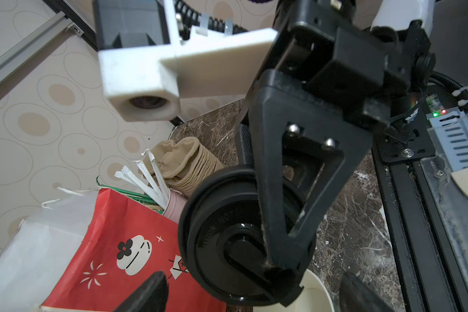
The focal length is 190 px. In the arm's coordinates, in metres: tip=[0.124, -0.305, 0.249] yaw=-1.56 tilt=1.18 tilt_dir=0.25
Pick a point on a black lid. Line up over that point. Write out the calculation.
Black lid: pixel (236, 238)
Spot straight below the gripper: (278, 289)
Error right in the image ≈ -0.009 m
Error up in the image ≈ 0.020 m
Image right, in the arm's axes = (cos(yaw), sin(yaw)) = (cos(-1.56), sin(-1.56)) = (0.011, -1.000)
Image up, in the arm's axes = (-sin(yaw), cos(yaw)) = (1.000, 0.011)
Move = error right × image right + error up × image up = -0.009 × (0.011, -1.000) + 0.020 × (1.000, 0.011) = (0.020, 0.009) m
Target = tip + move = (0.124, -0.305) + (0.020, 0.009) = (0.144, -0.296) m
Length of the move = √(0.020² + 0.009²) = 0.022 m
Lined up before the move (within 0.02 m)? 0.022 ≥ 0.02, so no
